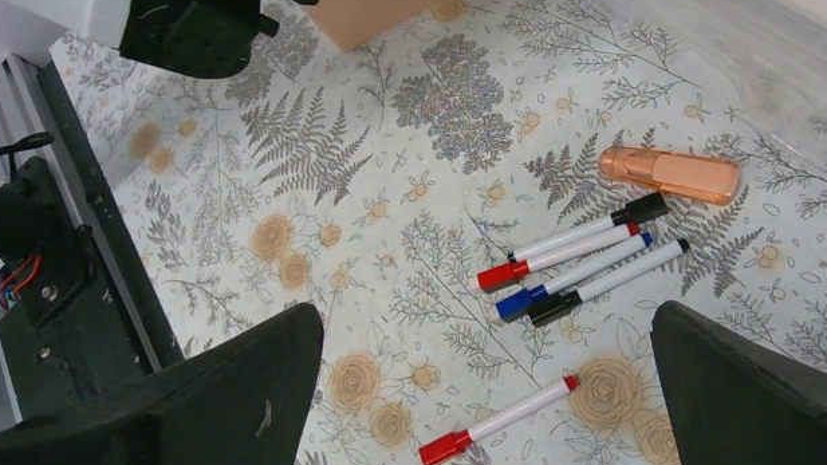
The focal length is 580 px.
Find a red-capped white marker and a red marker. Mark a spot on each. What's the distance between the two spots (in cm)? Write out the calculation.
Red-capped white marker: pixel (447, 448), depth ≈ 34.9 cm
Red marker: pixel (501, 276), depth ≈ 37.2 cm
Gap in the image plane ≈ 10.8 cm
Depth gap = 37.2 - 34.9 = 2.3 cm
Straight-line distance = √(gap in the image plane² + depth gap²) = √(10.8² + 2.3²) = 11.0 cm
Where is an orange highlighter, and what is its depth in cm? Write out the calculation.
Position in the image: (686, 176)
Edge pixels: (599, 157), (737, 185)
Apparent size = √((737 - 599)² + (185 - 157)²) = 141 px
Real size ≈ 8.5 cm
Depth = focal length · real size / apparent size = 580 · 8.5 / 141 = 35.0 cm
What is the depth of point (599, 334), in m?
0.351
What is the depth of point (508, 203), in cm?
40.2
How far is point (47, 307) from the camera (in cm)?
52.3
